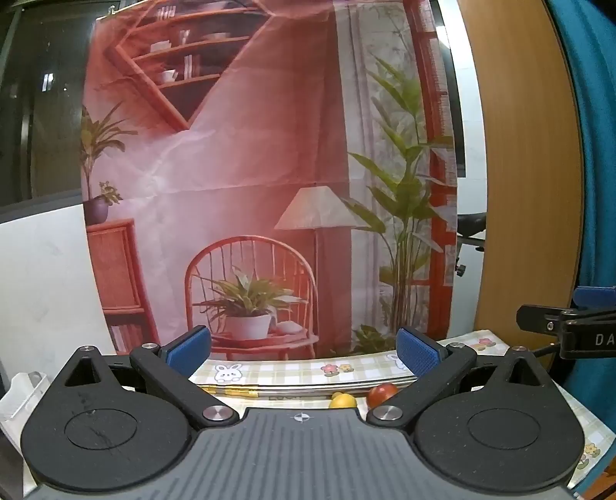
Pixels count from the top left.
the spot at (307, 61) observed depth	71 centimeters.
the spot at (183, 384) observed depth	7 centimeters.
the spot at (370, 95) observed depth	76 centimeters.
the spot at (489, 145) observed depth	66 centimeters.
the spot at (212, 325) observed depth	87 centimeters.
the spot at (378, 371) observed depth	66 centimeters.
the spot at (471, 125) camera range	119 centimeters.
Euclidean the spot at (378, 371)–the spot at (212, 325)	52 centimeters.
